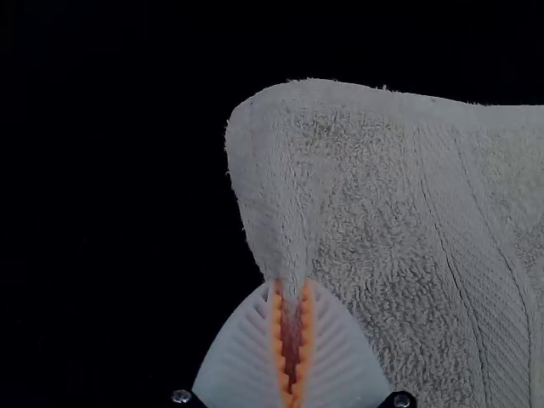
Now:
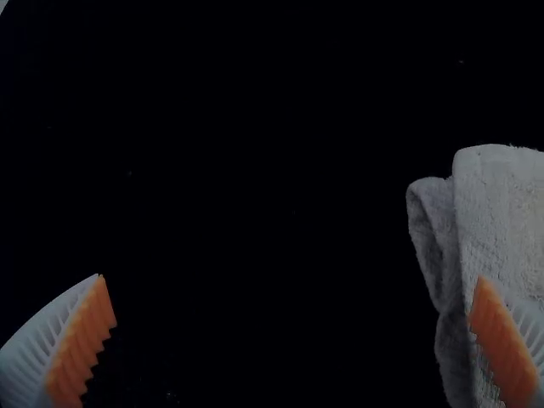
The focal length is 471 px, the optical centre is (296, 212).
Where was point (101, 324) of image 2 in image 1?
on the gripper
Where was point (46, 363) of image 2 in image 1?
on the gripper
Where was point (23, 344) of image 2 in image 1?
on the gripper
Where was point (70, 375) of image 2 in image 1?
on the gripper
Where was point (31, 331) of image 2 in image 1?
on the gripper
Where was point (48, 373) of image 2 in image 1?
on the gripper
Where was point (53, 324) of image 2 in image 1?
on the gripper
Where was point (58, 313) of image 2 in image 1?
on the gripper
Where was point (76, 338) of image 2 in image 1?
on the gripper
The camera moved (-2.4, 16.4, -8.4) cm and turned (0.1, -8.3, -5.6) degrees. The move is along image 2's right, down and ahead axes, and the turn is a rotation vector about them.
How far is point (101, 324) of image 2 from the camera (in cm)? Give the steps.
Match in image 1: it moves with the camera, so can't triangulate
Depth ≈ 11.2 cm
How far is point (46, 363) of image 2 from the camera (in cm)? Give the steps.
Match in image 1: it moves with the camera, so can't triangulate
Depth ≈ 8.2 cm
